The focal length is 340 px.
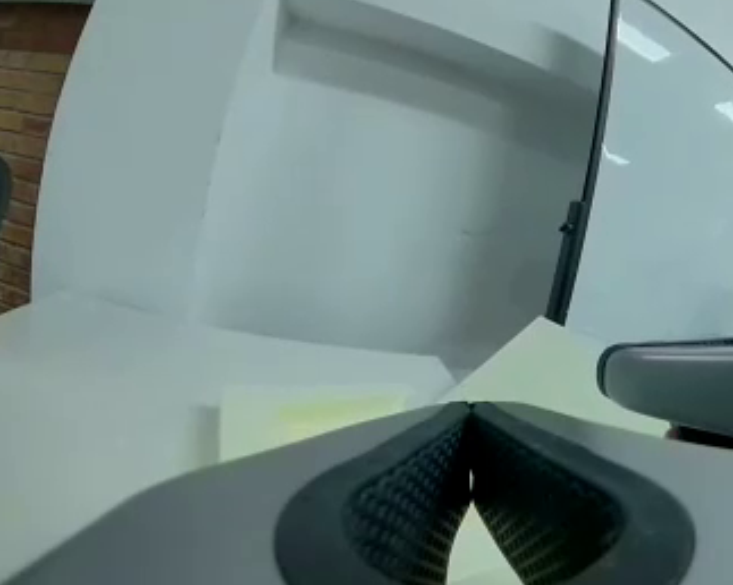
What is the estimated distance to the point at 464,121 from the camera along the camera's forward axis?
780mm

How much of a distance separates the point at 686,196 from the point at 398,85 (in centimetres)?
77.6

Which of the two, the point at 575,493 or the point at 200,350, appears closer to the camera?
the point at 575,493

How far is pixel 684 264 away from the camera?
23.42 inches

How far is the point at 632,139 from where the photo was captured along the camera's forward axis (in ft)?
1.713

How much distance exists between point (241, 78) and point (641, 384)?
751 millimetres

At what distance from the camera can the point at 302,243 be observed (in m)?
0.833

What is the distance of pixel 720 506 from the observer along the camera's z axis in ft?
0.118

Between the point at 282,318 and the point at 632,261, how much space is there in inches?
32.40

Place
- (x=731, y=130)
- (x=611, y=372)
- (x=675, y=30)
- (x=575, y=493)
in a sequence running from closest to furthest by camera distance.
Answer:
(x=575, y=493), (x=611, y=372), (x=675, y=30), (x=731, y=130)

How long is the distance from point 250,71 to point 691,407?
81.2cm

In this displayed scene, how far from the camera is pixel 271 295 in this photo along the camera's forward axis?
0.856m

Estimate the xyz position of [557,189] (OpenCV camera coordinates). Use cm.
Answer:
(52.9, -28.7, 82.9)

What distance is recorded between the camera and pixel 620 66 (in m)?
0.485

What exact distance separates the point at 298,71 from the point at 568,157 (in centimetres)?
77.0

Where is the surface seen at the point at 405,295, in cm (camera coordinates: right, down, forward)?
(9.6, 1.0, 87.7)

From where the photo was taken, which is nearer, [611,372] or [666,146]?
[611,372]

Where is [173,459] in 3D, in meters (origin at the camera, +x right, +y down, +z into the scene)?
(-0.195, 0.166, 0.329)

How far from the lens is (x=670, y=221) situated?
569 millimetres

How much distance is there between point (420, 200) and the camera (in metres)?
0.825

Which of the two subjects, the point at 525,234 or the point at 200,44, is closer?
the point at 200,44

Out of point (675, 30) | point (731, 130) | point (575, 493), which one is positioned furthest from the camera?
point (731, 130)

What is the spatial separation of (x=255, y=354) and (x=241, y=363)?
44mm
